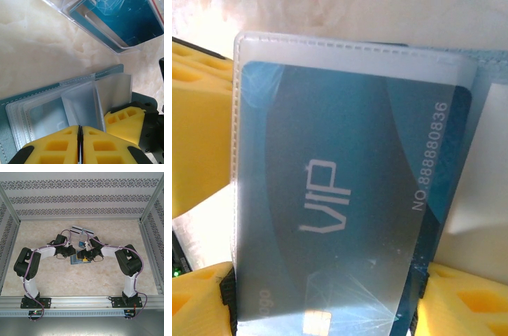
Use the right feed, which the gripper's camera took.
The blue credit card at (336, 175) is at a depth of 0.069 meters.
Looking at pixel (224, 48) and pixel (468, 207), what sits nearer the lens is pixel (468, 207).
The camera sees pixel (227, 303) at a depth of 0.078 meters.
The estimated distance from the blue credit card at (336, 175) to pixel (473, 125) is 0.045 meters.
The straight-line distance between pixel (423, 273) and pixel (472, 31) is 0.070 meters.
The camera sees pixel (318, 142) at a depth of 0.067 meters.
